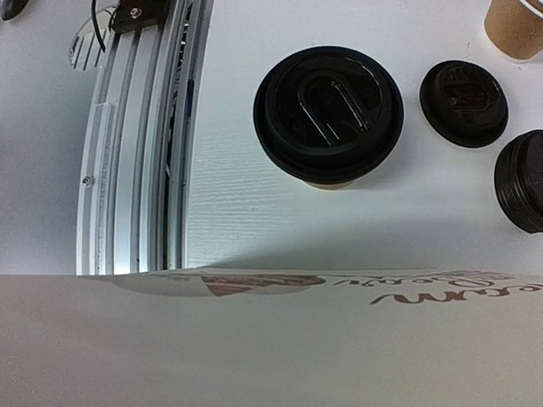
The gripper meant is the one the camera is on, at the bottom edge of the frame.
Q: Horizontal and vertical move so the jaws point at the black lid at (329, 108)?
A: 0.017 m right / 0.072 m up
Q: How far forward of the tool tip is the black lid at (329, 108), along the tool axis?
A: 0.123 m
